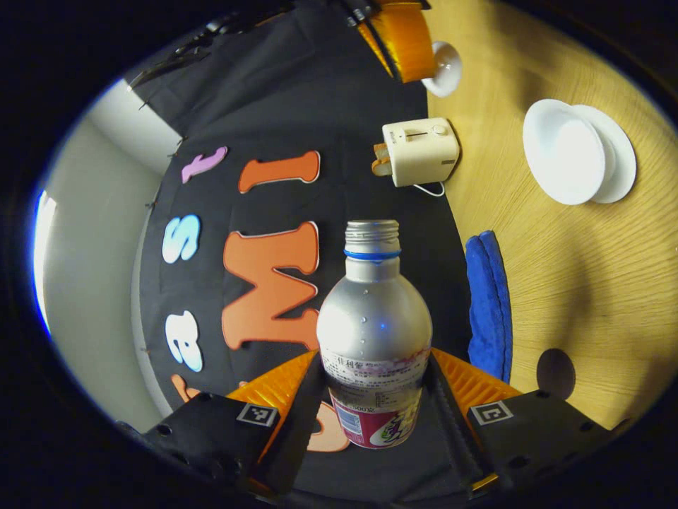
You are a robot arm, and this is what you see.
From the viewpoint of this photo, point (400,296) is 9.8 cm away.
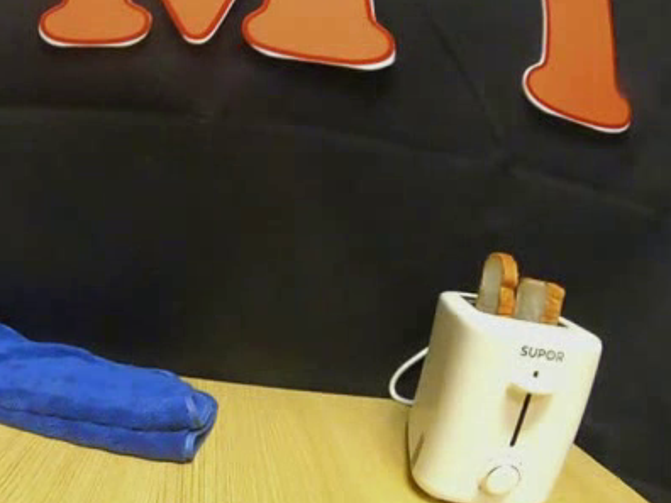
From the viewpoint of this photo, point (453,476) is 37.3 cm away.
